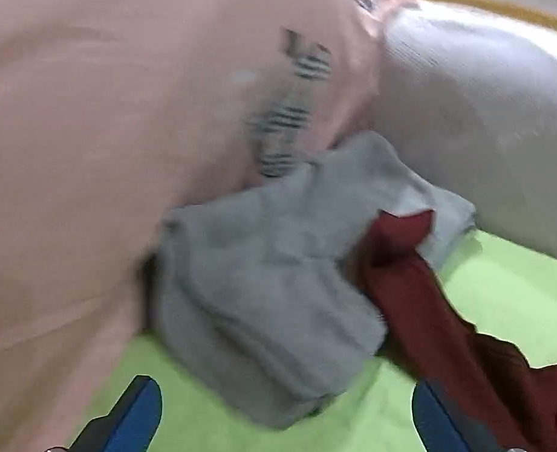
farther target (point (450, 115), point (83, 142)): Point (450, 115)
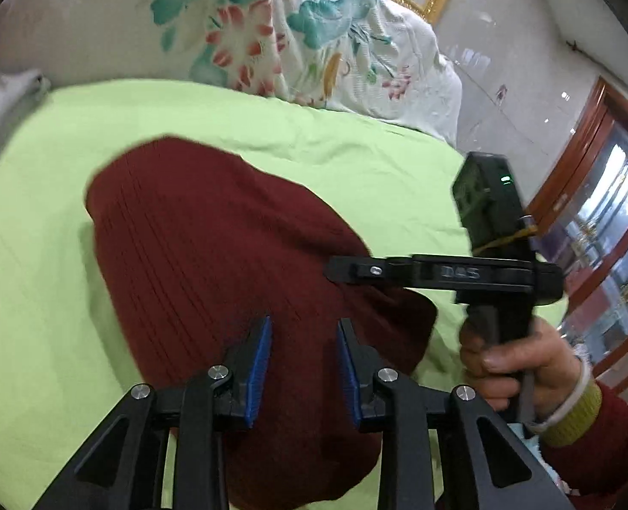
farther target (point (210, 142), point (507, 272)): Point (210, 142)
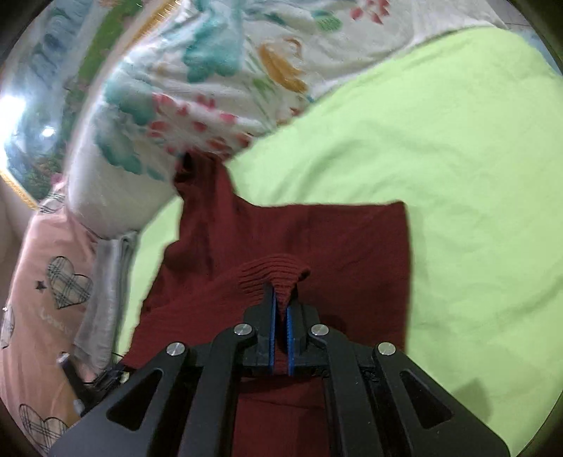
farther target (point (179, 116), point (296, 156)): Point (179, 116)
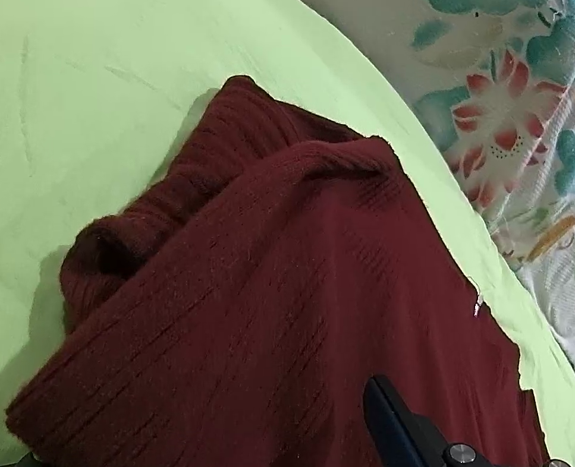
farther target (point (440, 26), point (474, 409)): Point (440, 26)
